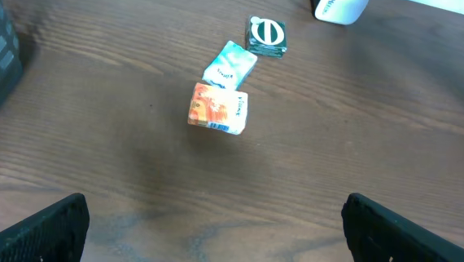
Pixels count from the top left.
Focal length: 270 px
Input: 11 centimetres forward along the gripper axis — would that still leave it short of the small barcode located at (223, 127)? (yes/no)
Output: yes
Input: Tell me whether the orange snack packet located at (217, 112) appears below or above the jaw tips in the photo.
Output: In the photo, the orange snack packet located at (217, 112) is above the jaw tips.
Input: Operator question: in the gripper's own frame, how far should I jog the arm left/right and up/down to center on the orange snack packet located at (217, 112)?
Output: Move 0.5 centimetres right and 7.5 centimetres down.
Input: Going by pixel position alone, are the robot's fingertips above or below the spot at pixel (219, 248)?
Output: The robot's fingertips appear above the spot at pixel (219, 248) in the camera image.
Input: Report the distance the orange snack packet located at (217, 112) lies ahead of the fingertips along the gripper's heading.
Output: 23.9 centimetres more.
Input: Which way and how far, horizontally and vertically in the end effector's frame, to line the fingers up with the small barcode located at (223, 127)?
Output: Move the gripper 1.3 centimetres right and 9.4 centimetres down.
